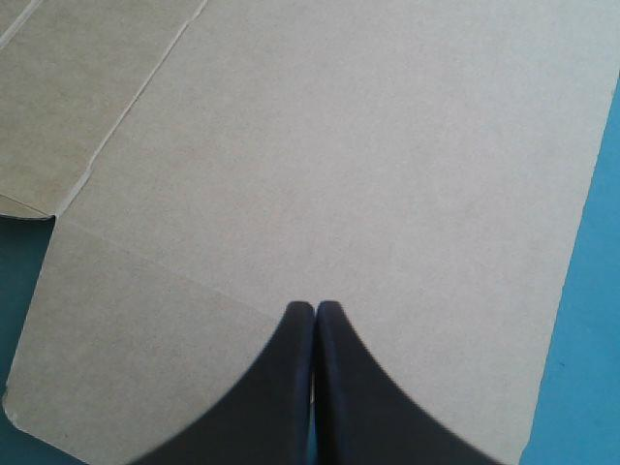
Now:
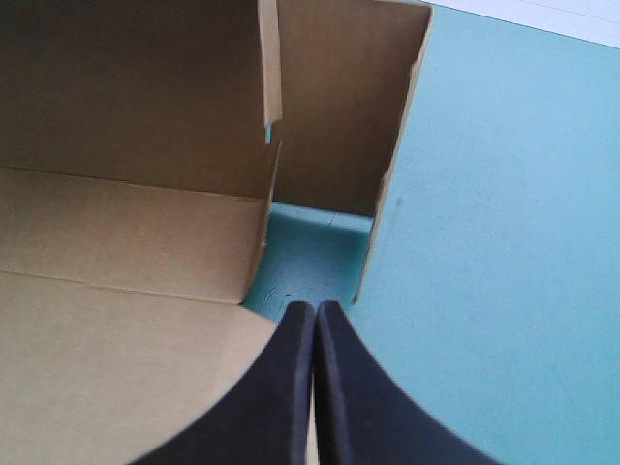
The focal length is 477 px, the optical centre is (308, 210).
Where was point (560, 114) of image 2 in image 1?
out of view
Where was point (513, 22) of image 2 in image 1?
out of view
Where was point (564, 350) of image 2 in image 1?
out of view
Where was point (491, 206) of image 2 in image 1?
out of view
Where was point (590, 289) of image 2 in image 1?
out of view
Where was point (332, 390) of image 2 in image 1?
on the gripper
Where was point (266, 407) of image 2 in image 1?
on the gripper
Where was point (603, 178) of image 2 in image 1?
out of view
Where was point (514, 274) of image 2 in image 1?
out of view
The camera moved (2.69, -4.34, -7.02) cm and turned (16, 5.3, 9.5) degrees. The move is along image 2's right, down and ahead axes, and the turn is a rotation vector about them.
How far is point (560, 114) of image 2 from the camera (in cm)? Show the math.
Match in image 1: out of view, so can't triangulate
Depth ≈ 54.5 cm
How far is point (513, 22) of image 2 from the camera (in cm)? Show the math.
Match in image 1: out of view, so can't triangulate
Depth ≈ 64.4 cm
